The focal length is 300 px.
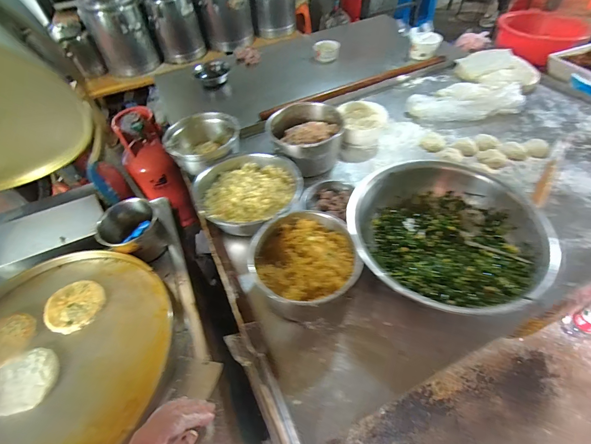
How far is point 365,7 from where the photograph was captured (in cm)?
234.0

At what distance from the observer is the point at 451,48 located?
4.063 ft

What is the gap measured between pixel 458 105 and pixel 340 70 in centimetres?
62.5

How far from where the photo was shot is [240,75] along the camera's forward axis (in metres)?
1.34

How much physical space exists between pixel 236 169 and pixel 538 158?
0.85m

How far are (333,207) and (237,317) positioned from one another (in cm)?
36.2

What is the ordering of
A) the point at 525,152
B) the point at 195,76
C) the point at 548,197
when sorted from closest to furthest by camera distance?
the point at 548,197 → the point at 525,152 → the point at 195,76

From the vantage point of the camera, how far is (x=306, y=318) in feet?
1.97

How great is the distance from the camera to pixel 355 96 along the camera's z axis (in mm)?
1105

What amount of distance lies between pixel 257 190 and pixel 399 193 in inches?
13.99

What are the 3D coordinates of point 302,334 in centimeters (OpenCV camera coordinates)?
(1.3, 23.6, 61.8)

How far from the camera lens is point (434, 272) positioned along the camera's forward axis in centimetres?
59.3

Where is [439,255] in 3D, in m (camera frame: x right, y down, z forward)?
(0.315, 0.073, 0.659)

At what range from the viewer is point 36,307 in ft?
2.49

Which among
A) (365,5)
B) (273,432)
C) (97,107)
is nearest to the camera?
(273,432)

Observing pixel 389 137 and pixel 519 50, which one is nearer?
pixel 389 137

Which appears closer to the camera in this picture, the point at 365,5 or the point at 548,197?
the point at 548,197

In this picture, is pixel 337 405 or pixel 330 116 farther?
pixel 330 116

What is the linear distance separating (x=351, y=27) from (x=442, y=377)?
186.3 centimetres

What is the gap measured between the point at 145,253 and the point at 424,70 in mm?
1212

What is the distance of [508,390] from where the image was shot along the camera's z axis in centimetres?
114.5

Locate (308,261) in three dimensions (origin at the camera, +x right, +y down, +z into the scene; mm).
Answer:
(25, 83, 617)

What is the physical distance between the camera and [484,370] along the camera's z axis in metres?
1.20
